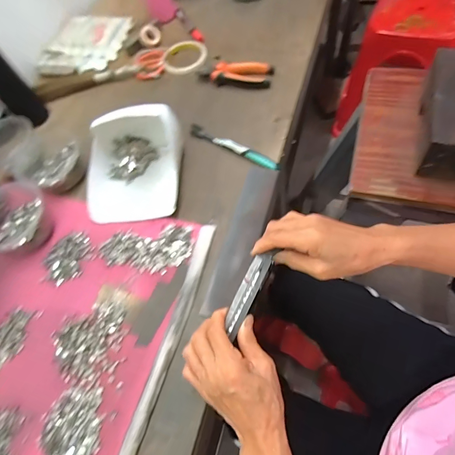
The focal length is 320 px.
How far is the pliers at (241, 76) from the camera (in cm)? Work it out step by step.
Edge pixels: (198, 71), (271, 76)
True size across the view ~ 14.2 cm
Size in pixels = sqrt((271 - 198)**2 + (76 - 71)**2) = 73 px
Distance = focal length * true size / size in pixels = 320 * 14.2 / 73 = 62.2 cm
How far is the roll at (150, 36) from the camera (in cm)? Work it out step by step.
Edge pixels: (150, 23), (150, 47)
True size across the view ~ 5.5 cm
Size in pixels = 47 - 23 = 24 px
Distance = focal length * true size / size in pixels = 320 * 5.5 / 24 = 73.3 cm
